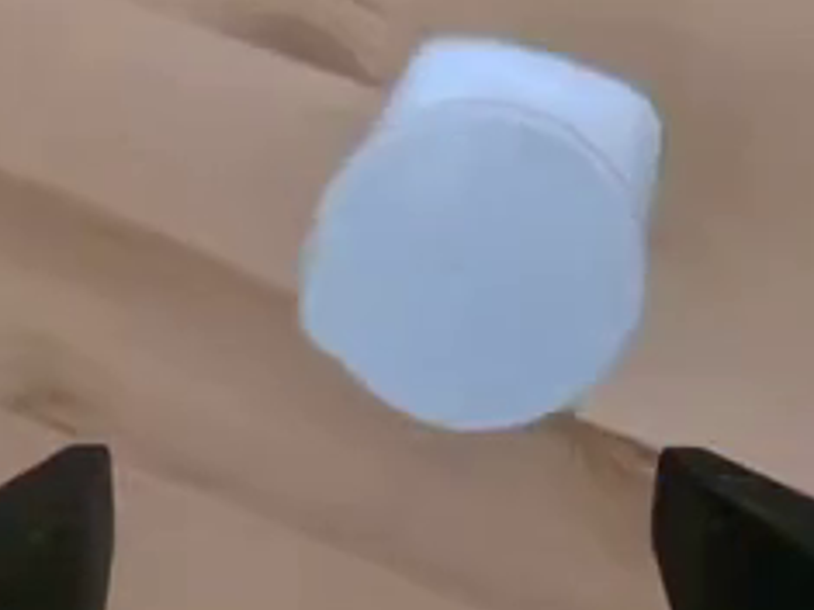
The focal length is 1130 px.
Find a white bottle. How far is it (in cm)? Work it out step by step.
Pixel: (483, 233)
Edges: (328, 184), (647, 291)
Apparent size = sqrt((647 - 328)^2 + (291 - 184)^2) = 336 px
Real size: about 3.8 cm
Depth = focal length * real size / apparent size = 1130 * 3.8 / 336 = 12.8 cm
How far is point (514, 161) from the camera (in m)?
0.127
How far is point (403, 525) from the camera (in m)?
0.230
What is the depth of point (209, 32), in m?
0.218
